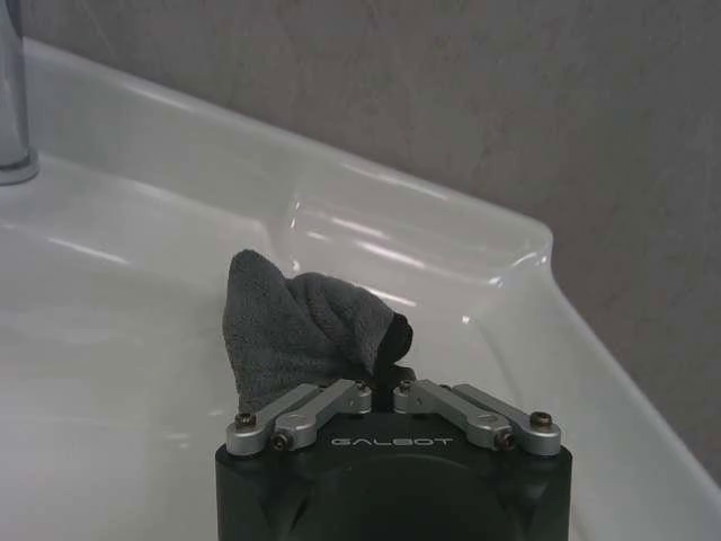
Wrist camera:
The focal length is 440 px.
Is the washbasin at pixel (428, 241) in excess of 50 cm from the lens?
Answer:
No
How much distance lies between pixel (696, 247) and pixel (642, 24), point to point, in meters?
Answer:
0.224
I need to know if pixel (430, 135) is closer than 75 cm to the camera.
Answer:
Yes
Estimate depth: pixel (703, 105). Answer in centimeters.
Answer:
34.8
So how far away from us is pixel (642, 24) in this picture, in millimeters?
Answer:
314
